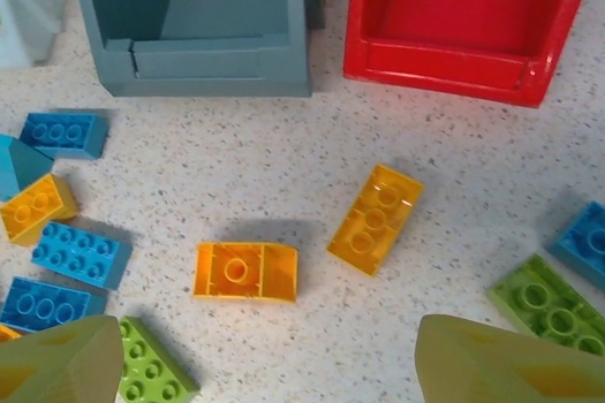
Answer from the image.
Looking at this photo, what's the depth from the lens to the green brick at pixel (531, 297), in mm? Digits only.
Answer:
232
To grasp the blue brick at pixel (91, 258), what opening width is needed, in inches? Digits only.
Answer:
1.2
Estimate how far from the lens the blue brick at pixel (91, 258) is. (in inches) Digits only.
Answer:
12.0
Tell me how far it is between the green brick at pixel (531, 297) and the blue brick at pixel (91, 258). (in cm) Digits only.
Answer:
26.6
